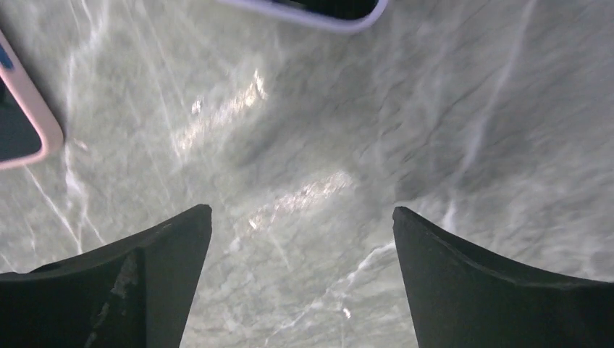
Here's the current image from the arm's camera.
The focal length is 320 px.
| fingertips → the lilac case at (312, 19) | 83 mm |
| measured fingertip distance to the pink phone case at (18, 83) | 150 mm |
